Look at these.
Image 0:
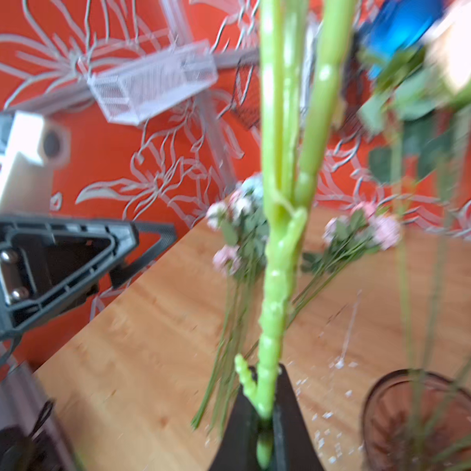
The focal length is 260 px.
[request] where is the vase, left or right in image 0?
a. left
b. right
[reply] b
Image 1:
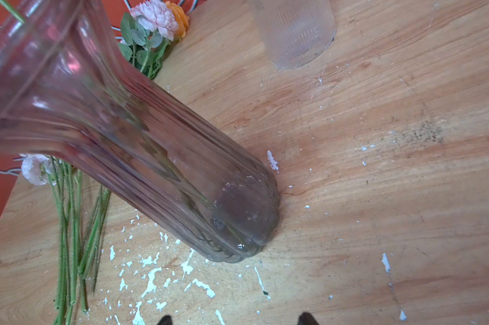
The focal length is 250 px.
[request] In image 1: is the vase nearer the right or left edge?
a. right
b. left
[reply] b
